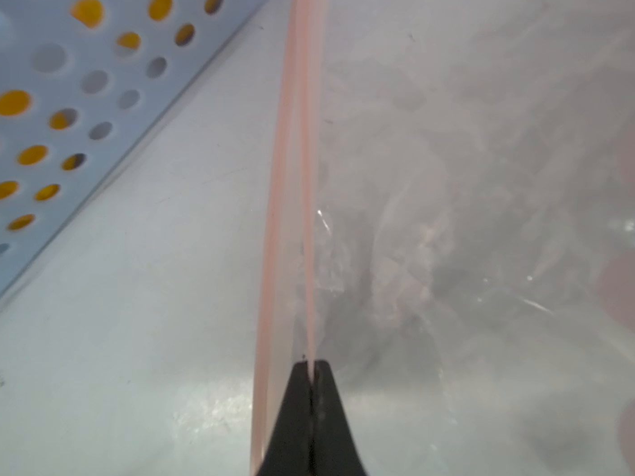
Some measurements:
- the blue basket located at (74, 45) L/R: Left.
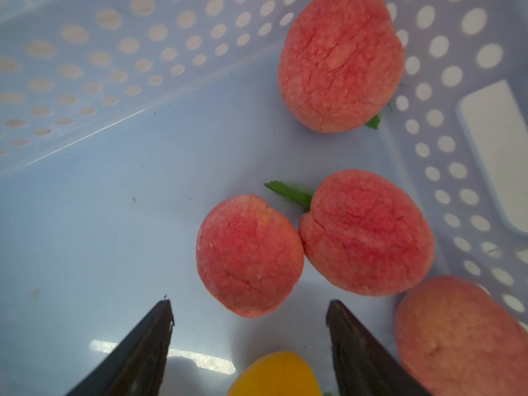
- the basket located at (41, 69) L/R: Left.
